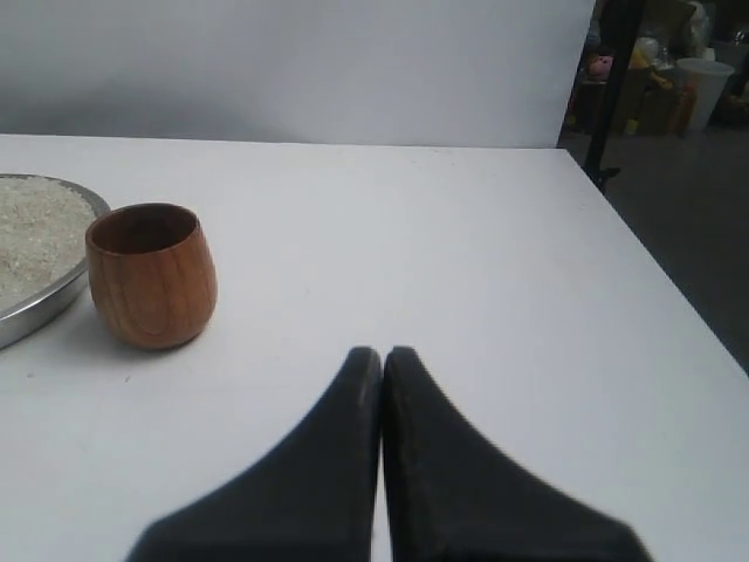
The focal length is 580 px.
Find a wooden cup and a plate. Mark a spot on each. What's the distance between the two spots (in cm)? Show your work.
Wooden cup: pixel (152, 274), depth ≈ 33.7 cm
Plate: pixel (40, 309), depth ≈ 37.0 cm
Gap across the image ≈ 8.6 cm
Depth gap = 37.0 − 33.7 = 3.3 cm
Distance = √(gap across the image² + depth gap²) = √(8.6² + 3.3²) = 9.2 cm
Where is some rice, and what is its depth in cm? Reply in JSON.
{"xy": [45, 217], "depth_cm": 46.7}
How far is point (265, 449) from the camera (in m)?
0.32
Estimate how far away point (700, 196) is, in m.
2.54
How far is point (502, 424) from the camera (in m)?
0.34
